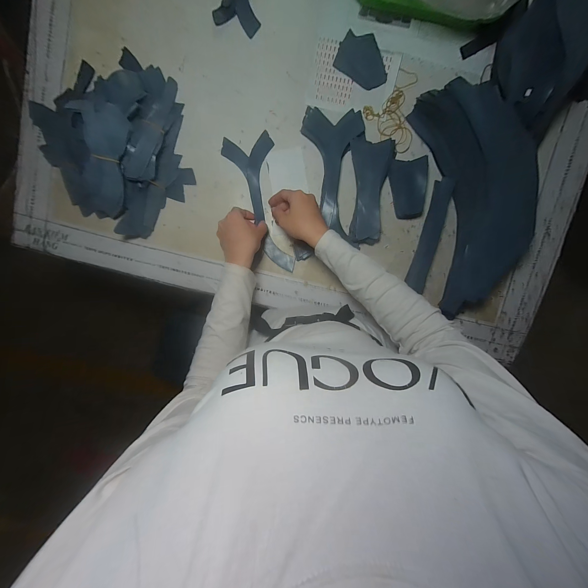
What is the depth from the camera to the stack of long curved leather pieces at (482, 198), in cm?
41.4
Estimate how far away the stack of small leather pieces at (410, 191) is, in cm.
43.5
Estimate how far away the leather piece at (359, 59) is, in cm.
42.5
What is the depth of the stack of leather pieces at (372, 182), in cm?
44.2
